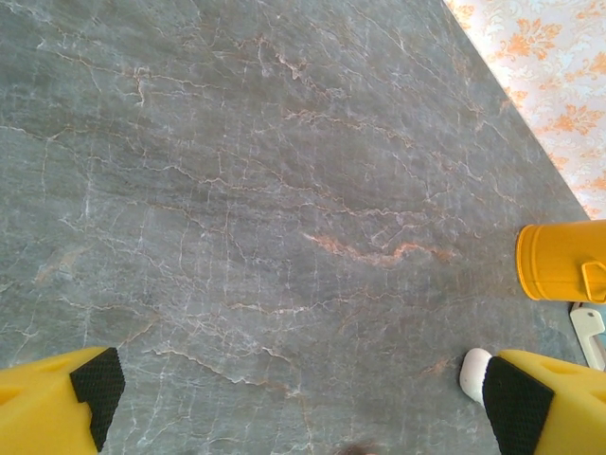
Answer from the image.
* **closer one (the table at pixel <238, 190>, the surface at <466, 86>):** The table at pixel <238, 190>
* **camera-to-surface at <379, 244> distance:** 30 centimeters
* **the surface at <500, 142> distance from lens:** 44 centimeters
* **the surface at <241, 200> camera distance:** 23 centimeters
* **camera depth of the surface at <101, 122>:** 19 centimeters
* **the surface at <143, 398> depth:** 19 centimeters
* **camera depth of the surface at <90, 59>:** 19 centimeters
